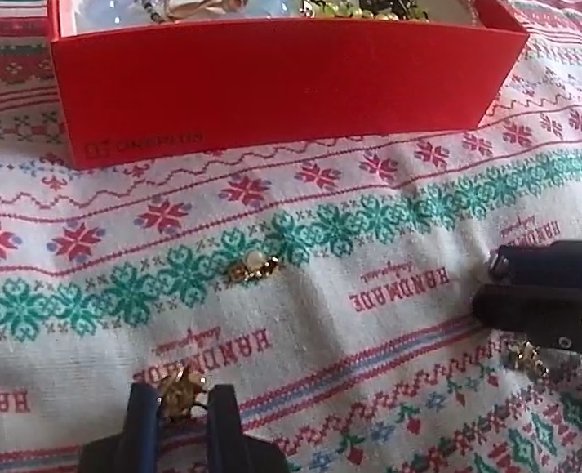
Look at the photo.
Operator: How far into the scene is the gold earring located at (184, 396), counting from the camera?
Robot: Approx. 4.7 inches.
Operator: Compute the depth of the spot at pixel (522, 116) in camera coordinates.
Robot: Approx. 9.1 inches.
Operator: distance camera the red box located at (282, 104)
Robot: Approx. 6.7 inches.
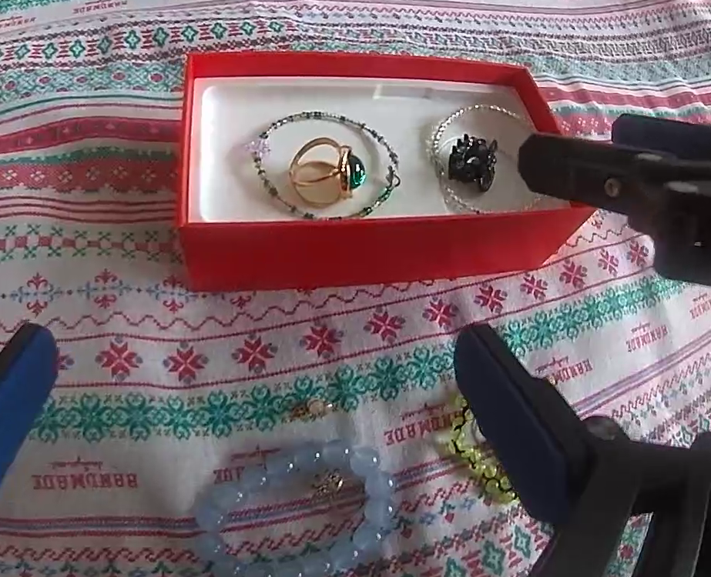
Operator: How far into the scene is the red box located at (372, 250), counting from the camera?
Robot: Approx. 7.3 inches.
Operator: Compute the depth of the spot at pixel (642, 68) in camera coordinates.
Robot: Approx. 14.2 inches.
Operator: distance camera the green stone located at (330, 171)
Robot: Approx. 7.3 inches.
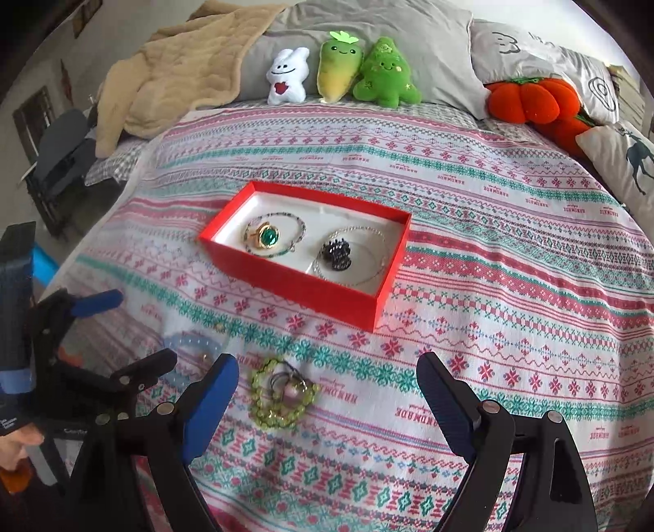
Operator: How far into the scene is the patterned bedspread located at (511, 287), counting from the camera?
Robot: Approx. 8.1 inches.
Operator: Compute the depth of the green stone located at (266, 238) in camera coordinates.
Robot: Approx. 8.5 inches.
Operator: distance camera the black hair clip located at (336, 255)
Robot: Approx. 7.8 inches.
